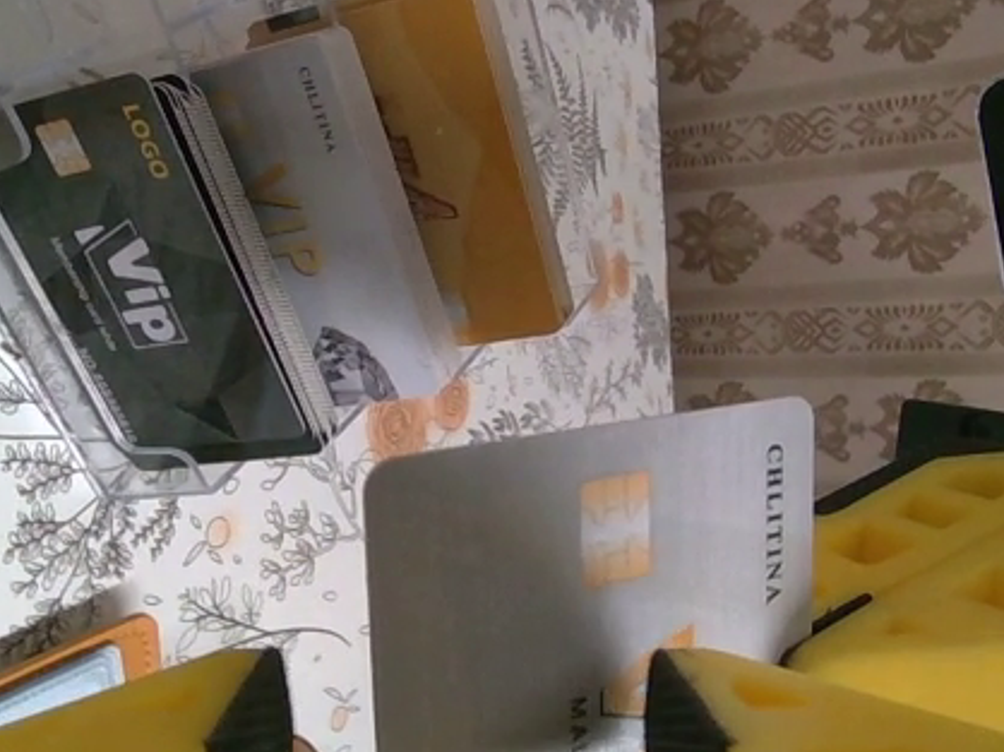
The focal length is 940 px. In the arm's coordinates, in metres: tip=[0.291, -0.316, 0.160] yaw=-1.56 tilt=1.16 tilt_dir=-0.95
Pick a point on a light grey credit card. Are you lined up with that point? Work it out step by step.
Light grey credit card: at (568, 587)
Going straight down, the gripper lands at: (472, 690)
Error right in the picture ≈ 0.000 m
Error up in the picture ≈ 0.011 m
Picture right, in the arm's axes = (cos(yaw), sin(yaw)) = (cos(-1.56), sin(-1.56)) = (0.011, -1.000)
Picture up, in the arm's axes = (-sin(yaw), cos(yaw)) = (1.000, 0.011)
Move = error right · picture right + error up · picture up = 0.000 · (0.011, -1.000) + 0.011 · (1.000, 0.011) = (0.011, 0.000) m
Target = tip + move = (0.291, -0.316) + (0.011, 0.000) = (0.302, -0.316) m
Length of the move = √(0.011² + 0.000²) = 0.011 m
Lined up (within 0.02 m)? 0.011 < 0.02, so yes
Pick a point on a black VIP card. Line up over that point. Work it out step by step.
Black VIP card: at (135, 287)
Going straight down, the gripper lands at: (472, 690)
Error right in the picture ≈ 0.057 m (measured parallel to the ground, though from here the point appears left of the landing spot)
Error up in the picture ≈ 0.059 m
Picture right, in the arm's axes = (cos(yaw), sin(yaw)) = (cos(-1.56), sin(-1.56)) = (0.011, -1.000)
Picture up, in the arm's axes = (-sin(yaw), cos(yaw)) = (1.000, 0.011)
Move = error right · picture right + error up · picture up = 0.057 · (0.011, -1.000) + 0.059 · (1.000, 0.011) = (0.060, -0.056) m
Target = tip + move = (0.291, -0.316) + (0.060, -0.056) = (0.351, -0.372) m
Length of the move = √(0.060² + (-0.056)²) = 0.082 m
Lined up before moving (within 0.02 m)? 0.082 ≥ 0.02, so no
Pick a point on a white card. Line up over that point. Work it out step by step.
White card: at (315, 203)
Going straight down, the gripper lands at: (472, 690)
Error right in the picture ≈ 0.075 m (measured parallel to the ground, though from here the point appears left of the landing spot)
Error up in the picture ≈ 0.077 m
Picture right, in the arm's axes = (cos(yaw), sin(yaw)) = (cos(-1.56), sin(-1.56)) = (0.011, -1.000)
Picture up, in the arm's axes = (-sin(yaw), cos(yaw)) = (1.000, 0.011)
Move = error right · picture right + error up · picture up = 0.075 · (0.011, -1.000) + 0.077 · (1.000, 0.011) = (0.078, -0.074) m
Target = tip + move = (0.291, -0.316) + (0.078, -0.074) = (0.369, -0.390) m
Length of the move = √(0.078² + (-0.074)²) = 0.108 m
Lined up before moving (within 0.02 m)? 0.108 ≥ 0.02, so no
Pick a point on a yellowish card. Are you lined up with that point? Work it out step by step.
Yellowish card: at (459, 154)
Going straight down, the gripper lands at: (472, 690)
Error right in the picture ≈ 0.097 m
Error up in the picture ≈ 0.089 m
Picture right, in the arm's axes = (cos(yaw), sin(yaw)) = (cos(-1.56), sin(-1.56)) = (0.011, -1.000)
Picture up, in the arm's axes = (-sin(yaw), cos(yaw)) = (1.000, 0.011)
Move = error right · picture right + error up · picture up = 0.097 · (0.011, -1.000) + 0.089 · (1.000, 0.011) = (0.090, -0.096) m
Target = tip + move = (0.291, -0.316) + (0.090, -0.096) = (0.381, -0.412) m
Length of the move = √(0.090² + (-0.096)²) = 0.132 m
Lined up (within 0.02 m)? 0.132 ≥ 0.02, so no
